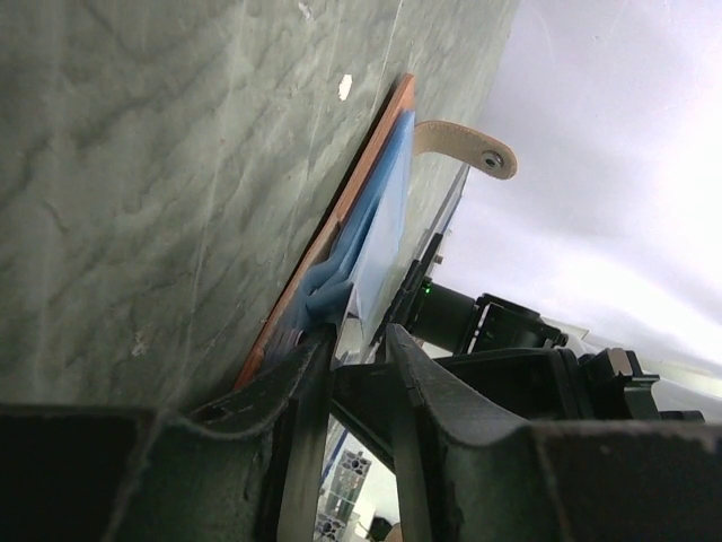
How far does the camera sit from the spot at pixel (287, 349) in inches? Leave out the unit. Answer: 5
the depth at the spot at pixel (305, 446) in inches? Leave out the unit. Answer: 4
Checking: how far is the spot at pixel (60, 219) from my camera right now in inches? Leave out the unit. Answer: 2
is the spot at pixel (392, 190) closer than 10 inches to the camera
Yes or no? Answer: yes
